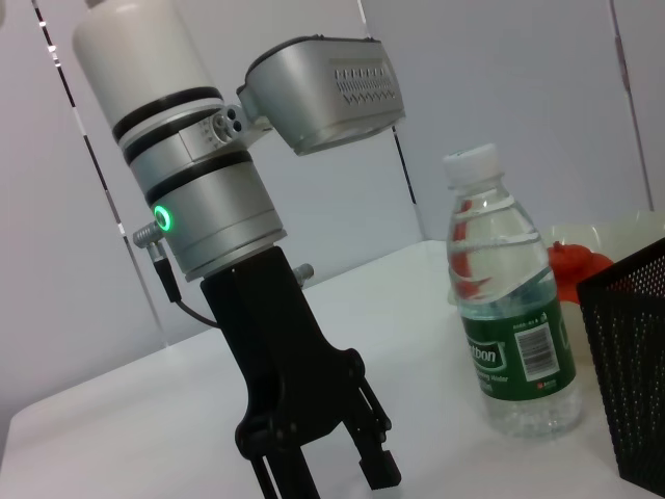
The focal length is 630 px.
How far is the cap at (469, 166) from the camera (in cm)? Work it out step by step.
True span ≈ 2.9 cm
Opposite edges: (447, 172), (497, 159)
Apparent span = √((497 − 447)² + (172 − 159)²) = 52 px
Depth = focal length × true span / apparent span = 630 × 2.9 / 52 = 35.1 cm
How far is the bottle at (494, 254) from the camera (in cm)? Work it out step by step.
True span ≈ 17.8 cm
Opposite edges: (466, 151), (544, 434)
Apparent span = √((544 − 466)² + (434 − 151)²) = 294 px
Depth = focal length × true span / apparent span = 630 × 17.8 / 294 = 38.1 cm
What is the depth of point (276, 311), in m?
0.309
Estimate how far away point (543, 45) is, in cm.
62.6
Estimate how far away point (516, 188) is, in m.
0.736
